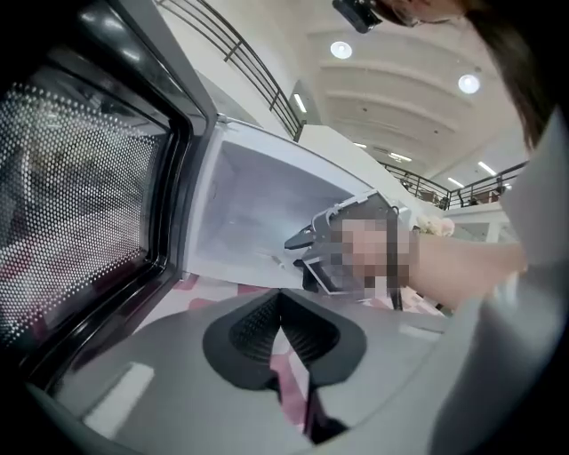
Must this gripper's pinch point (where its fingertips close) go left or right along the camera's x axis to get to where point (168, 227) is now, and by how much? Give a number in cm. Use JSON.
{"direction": "left", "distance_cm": 12.7}

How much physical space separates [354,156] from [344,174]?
10.327 ft

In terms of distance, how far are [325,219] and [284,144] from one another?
0.381ft

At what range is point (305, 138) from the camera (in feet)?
9.548

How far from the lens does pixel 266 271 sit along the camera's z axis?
0.765 ft

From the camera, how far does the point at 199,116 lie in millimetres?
94

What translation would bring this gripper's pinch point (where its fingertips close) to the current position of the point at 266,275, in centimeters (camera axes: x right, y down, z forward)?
(-3.3, 3.5, 11.7)

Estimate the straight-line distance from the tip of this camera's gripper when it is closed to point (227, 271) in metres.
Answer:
0.139

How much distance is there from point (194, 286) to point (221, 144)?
216 mm

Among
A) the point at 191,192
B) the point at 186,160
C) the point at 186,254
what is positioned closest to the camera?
the point at 186,160

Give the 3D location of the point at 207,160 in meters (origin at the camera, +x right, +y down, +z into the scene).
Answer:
(-0.094, -0.086, 0.151)

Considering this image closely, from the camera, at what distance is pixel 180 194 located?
4.69 inches

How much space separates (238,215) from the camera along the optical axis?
0.429 meters

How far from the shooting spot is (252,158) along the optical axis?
0.578 feet

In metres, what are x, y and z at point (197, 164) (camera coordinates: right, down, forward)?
(-0.095, -0.071, 0.132)

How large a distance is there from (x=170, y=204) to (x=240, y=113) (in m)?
2.746

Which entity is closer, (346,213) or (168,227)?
(168,227)

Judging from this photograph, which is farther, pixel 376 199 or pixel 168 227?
pixel 376 199

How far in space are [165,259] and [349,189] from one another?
0.288m

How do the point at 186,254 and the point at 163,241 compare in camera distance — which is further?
the point at 186,254

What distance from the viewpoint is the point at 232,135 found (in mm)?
148

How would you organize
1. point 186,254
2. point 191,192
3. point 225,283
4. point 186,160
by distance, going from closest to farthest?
1. point 186,160
2. point 191,192
3. point 186,254
4. point 225,283

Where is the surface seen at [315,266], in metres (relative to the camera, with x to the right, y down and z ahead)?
(0.037, 0.043, 0.136)

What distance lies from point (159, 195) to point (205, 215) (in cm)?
8.5

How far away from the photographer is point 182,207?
5.14 inches

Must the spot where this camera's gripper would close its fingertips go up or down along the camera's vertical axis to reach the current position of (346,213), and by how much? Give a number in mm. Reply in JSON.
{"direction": "up", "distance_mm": 71}

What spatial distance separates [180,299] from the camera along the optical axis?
0.153 metres
